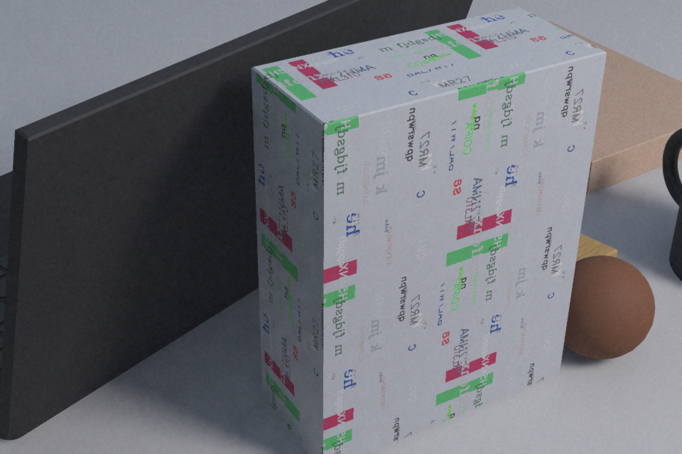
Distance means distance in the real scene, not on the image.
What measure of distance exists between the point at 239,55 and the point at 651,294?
0.854 ft

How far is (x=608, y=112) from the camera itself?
82.3 cm

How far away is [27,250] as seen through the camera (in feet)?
1.54

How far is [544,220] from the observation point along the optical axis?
0.54 metres

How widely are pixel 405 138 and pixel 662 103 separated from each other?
42.6 cm

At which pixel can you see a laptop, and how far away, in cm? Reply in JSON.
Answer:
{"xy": [146, 209], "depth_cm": 52.1}

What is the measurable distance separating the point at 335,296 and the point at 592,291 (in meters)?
0.17

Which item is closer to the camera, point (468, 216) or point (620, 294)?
point (468, 216)

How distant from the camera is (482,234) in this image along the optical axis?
0.53 meters

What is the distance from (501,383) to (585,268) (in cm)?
7.7

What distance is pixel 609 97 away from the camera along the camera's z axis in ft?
2.77

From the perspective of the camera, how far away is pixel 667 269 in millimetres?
699

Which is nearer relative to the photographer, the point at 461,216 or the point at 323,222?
the point at 323,222

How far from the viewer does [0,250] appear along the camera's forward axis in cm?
68.7

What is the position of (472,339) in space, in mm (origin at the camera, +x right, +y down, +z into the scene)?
(65, 56, 558)

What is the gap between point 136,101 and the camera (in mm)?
462

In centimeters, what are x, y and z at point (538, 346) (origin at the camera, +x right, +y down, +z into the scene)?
(10.3, 6.3, 59.0)

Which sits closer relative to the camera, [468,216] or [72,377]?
[468,216]
